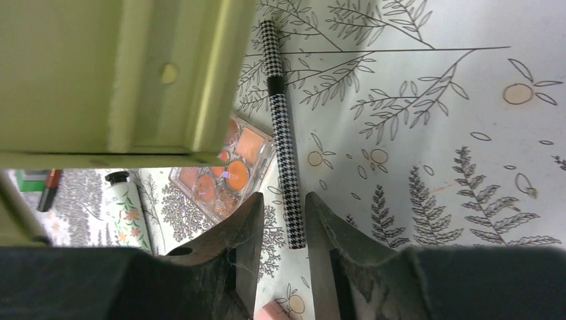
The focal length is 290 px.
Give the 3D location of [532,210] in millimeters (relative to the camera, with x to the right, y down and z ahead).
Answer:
(88, 17, 102)

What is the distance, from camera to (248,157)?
0.568 ft

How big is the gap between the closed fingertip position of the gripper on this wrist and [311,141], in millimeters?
34

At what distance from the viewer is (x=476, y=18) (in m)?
0.11

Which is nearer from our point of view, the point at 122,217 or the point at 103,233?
the point at 122,217

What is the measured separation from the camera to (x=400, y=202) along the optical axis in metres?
0.13

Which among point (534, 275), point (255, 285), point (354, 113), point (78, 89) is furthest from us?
point (354, 113)

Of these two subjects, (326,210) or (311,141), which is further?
(311,141)

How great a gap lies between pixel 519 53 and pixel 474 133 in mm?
32

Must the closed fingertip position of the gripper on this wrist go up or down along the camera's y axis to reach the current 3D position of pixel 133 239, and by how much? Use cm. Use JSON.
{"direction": "down", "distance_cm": 4.2}

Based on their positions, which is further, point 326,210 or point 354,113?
point 354,113

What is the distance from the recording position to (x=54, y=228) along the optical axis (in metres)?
0.36

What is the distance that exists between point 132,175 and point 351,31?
219 millimetres

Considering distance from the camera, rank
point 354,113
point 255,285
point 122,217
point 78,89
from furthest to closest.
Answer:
point 122,217, point 354,113, point 255,285, point 78,89

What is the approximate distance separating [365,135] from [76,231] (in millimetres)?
344

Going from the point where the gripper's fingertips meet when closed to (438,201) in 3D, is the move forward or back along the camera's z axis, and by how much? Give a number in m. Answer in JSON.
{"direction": "back", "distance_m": 0.030}

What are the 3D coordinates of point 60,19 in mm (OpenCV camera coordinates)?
(-39, -25, 50)

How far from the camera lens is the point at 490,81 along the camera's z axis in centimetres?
11.1

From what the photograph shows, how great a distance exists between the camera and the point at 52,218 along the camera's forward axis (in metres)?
0.37

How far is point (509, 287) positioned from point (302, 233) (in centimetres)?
12.6

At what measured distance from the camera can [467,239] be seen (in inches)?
4.43

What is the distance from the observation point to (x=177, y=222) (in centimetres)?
21.8

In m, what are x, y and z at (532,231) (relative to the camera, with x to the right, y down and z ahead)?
(0.088, 0.024, 0.102)

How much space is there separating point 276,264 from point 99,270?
0.14 meters

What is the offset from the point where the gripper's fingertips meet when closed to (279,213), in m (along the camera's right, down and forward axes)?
(-0.002, 0.010, 0.015)

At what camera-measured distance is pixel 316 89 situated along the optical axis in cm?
15.5

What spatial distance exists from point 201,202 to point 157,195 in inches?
2.30
